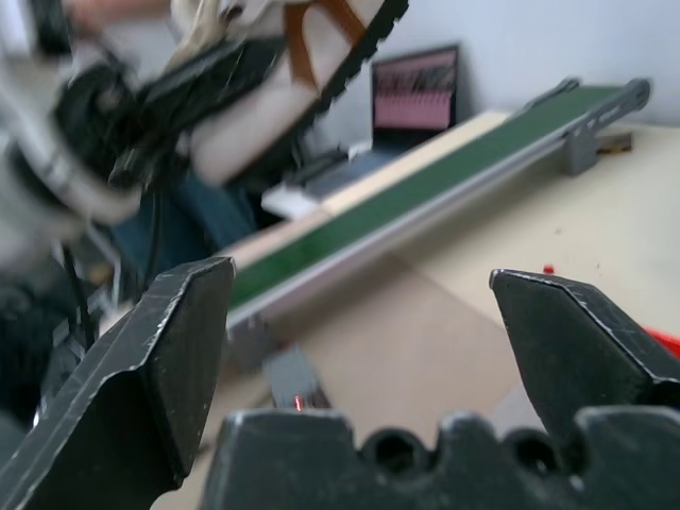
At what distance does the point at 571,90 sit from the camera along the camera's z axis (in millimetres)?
578

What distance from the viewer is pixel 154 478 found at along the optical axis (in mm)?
66

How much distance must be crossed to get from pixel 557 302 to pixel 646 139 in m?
0.586

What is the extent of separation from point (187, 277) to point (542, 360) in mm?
70

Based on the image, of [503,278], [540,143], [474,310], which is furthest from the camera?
[540,143]

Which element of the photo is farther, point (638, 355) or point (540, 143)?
point (540, 143)

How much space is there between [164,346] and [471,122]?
0.820 metres

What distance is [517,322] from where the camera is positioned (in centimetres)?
9.4

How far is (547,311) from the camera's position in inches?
3.20

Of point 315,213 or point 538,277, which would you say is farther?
point 315,213

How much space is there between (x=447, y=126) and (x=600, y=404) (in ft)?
2.852

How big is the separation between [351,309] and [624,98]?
418mm

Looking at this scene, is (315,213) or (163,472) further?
(315,213)

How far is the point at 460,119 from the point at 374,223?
1.845 ft

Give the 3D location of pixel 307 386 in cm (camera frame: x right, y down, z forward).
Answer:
(-2.2, 10.7, 34.3)

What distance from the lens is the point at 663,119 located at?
1.758 ft

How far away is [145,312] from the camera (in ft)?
0.218

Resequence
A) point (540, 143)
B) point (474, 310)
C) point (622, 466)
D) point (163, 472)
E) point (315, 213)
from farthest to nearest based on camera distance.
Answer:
point (315, 213) > point (540, 143) > point (474, 310) > point (163, 472) > point (622, 466)

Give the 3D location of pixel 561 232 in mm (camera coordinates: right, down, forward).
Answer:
(240, -24, 444)

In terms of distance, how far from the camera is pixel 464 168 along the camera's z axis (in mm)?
494

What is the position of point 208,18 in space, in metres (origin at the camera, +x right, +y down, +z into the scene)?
(-0.058, -0.109, 0.192)

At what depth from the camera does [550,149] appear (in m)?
0.493

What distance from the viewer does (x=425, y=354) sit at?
37.3cm
